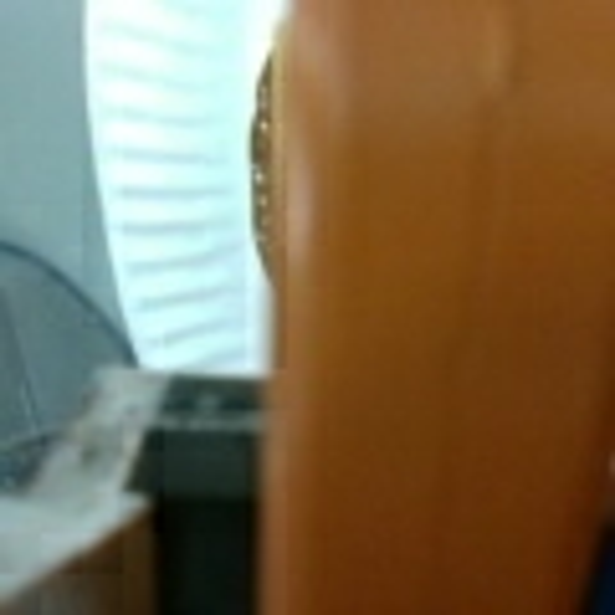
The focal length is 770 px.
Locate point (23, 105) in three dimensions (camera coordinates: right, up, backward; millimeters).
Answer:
(-101, 74, -256)

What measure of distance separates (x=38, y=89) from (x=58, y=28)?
0.89 inches

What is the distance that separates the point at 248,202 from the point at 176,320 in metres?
0.033

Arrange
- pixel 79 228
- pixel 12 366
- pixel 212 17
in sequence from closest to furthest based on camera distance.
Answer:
pixel 212 17
pixel 79 228
pixel 12 366

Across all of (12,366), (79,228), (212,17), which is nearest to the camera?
(212,17)

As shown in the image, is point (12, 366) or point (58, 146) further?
point (12, 366)

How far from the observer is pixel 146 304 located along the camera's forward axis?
7.33 inches

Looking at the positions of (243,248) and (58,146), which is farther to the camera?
(58,146)

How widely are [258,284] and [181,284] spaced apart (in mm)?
20

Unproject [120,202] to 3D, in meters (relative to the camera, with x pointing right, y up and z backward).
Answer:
(-0.050, 0.030, -0.182)

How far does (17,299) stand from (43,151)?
5.8cm

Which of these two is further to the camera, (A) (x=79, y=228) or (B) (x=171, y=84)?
(A) (x=79, y=228)

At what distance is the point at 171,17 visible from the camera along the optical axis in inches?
6.34

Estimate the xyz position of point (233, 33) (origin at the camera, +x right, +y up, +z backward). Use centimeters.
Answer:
(-2.0, 6.1, -15.9)

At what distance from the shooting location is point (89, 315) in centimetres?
24.5

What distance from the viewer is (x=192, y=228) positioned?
178 millimetres

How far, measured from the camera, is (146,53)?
6.55 inches

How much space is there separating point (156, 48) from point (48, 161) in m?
0.099

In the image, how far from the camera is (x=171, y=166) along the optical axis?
0.175m

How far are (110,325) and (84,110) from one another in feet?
0.210

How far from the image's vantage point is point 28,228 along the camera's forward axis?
0.263 metres

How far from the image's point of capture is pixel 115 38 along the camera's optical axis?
6.58 inches

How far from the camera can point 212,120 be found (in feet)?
0.554
